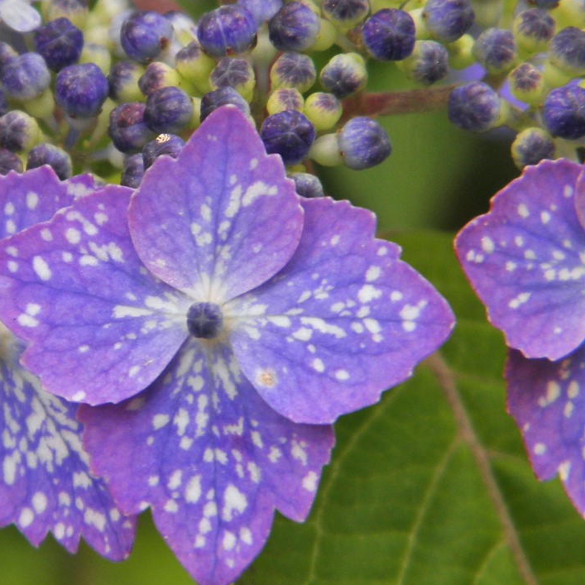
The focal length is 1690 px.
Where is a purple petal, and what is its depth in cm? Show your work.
Location: (208, 462)
Opposite edges: (82, 407), (301, 519)
Size in the image = √((301 - 82)² + (519 - 407)²) = 246 px
Real size ≈ 2.1 cm
Distance = focal length × real size / size in the image = 1690 × 2.1 / 246 = 14.4 cm
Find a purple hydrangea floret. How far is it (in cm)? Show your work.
Location: (210, 334)
Opposite edges: (71, 208), (328, 444)
Size in the image = √((328 - 71)² + (444 - 208)²) = 349 px
Real size ≈ 2.9 cm
Distance = focal length × real size / size in the image = 1690 × 2.9 / 349 = 14.0 cm
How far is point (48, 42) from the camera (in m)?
0.16
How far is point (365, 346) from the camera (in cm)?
13.8
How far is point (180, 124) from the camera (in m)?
0.15
